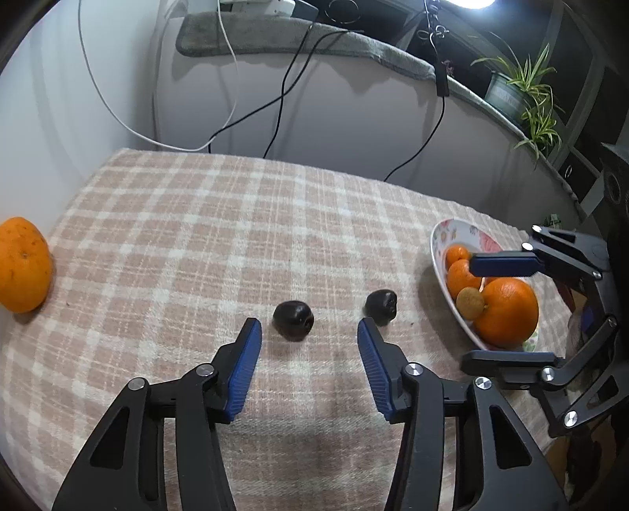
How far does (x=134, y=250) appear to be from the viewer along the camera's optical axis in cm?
15.6

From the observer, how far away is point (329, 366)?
0.14 m

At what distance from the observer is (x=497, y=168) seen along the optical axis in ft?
1.45

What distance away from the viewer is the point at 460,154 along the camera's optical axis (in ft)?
1.39

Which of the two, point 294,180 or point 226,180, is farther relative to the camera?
point 294,180

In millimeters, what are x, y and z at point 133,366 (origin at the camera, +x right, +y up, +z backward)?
(-107, -64, -108)

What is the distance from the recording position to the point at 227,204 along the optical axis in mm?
211

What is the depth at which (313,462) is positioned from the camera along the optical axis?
10.2cm

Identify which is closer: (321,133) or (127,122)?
(127,122)

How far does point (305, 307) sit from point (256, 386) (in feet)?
0.19

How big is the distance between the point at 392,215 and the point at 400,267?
7.8 cm

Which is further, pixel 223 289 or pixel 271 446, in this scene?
pixel 223 289

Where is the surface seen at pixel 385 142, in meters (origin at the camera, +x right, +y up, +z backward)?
(0.146, 0.230, -0.414)

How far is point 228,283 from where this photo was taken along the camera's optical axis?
0.16 meters

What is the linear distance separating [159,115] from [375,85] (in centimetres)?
38.9

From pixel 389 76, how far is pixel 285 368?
0.44 meters

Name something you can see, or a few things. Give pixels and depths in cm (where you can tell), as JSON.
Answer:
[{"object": "flowered plate", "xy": [444, 235], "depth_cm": 22.6}, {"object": "loose orange", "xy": [23, 269]}, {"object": "grey-padded ledge", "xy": [314, 37]}, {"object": "potted plant", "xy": [518, 90]}]

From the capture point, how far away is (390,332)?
172 millimetres
